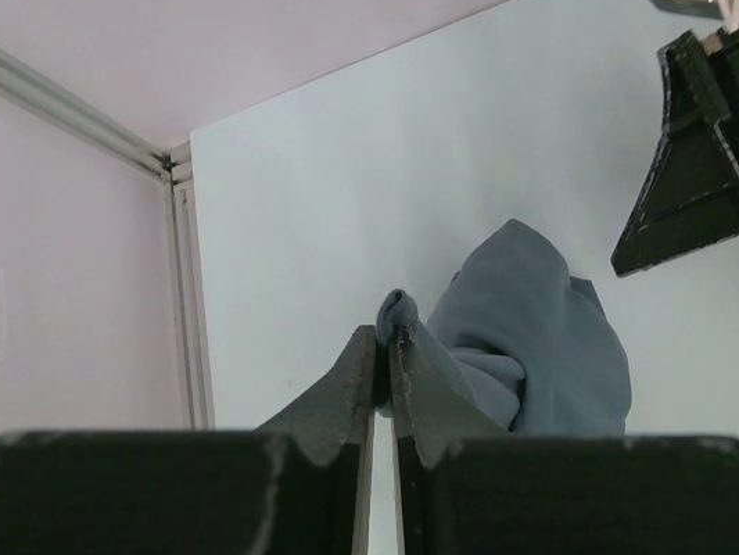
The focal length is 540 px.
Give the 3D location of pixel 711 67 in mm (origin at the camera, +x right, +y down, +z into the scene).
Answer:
(166, -102, 253)

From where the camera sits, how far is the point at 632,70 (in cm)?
56.0

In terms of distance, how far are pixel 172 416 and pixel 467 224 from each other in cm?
45.1

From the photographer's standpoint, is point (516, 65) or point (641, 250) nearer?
point (641, 250)

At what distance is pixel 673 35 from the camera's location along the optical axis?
1.812 ft

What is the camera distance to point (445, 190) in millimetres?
610

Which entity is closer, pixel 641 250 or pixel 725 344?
pixel 641 250

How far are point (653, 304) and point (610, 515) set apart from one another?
0.540m

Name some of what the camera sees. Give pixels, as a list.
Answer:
- grey t-shirt [537,339]

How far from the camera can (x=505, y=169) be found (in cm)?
58.9

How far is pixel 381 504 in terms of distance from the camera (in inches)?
22.04

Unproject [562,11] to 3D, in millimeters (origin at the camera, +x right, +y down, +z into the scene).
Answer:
(220, -304, 604)

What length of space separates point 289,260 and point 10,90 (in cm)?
35.1

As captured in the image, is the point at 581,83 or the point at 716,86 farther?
the point at 581,83

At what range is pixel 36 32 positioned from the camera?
569 mm

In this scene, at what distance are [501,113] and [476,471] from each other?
622mm

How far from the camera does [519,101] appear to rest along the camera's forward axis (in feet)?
1.970

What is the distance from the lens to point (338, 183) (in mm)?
667
